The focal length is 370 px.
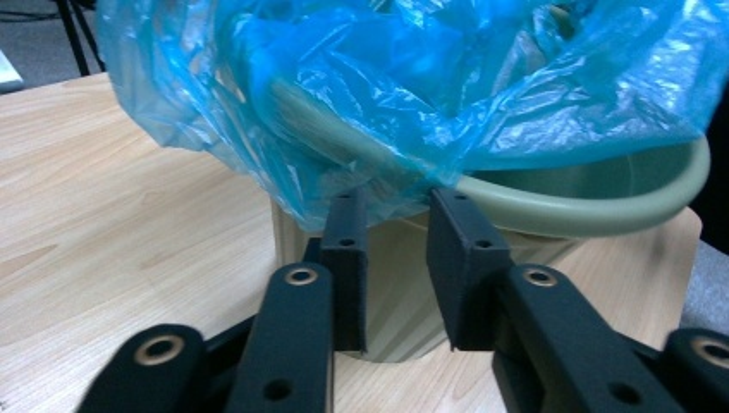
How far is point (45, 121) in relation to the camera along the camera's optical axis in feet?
1.134

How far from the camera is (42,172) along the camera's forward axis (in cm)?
30.9

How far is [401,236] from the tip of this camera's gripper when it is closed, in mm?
40

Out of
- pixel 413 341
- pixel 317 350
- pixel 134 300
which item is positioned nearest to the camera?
pixel 317 350

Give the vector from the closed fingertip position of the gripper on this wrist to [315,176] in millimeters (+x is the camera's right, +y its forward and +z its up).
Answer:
(-24, 0, 11)

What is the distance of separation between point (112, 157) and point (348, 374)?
0.280 meters

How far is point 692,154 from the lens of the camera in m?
0.147

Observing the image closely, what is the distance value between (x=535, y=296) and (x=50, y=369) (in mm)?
281

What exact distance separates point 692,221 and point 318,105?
0.541 metres

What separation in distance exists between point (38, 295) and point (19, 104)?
21.8 cm

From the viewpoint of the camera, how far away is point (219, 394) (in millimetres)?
63

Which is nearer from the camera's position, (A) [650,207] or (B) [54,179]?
(A) [650,207]

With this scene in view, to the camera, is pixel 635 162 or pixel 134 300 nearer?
pixel 635 162

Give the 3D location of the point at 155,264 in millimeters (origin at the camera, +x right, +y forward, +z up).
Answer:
(-157, 279, -43)

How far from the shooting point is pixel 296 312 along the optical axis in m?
0.063

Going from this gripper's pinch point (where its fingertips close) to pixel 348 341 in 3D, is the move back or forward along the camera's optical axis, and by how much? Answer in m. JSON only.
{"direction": "back", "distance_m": 0.032}

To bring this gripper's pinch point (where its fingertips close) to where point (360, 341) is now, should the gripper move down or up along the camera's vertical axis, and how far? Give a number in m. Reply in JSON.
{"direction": "down", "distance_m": 0.027}

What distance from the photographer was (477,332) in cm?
8.2

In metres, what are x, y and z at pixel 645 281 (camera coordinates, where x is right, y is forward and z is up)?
(0.282, 0.372, -0.074)

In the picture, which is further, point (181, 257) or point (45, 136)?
point (45, 136)

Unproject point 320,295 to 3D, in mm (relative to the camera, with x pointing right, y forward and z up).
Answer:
(-8, 67, -16)

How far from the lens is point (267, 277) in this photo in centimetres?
29.1

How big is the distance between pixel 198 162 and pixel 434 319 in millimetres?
267

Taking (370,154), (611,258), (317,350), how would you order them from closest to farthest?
(317,350), (370,154), (611,258)

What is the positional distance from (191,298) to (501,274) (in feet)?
0.820

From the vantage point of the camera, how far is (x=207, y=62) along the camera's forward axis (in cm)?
10.8

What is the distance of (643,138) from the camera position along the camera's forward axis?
13.5cm
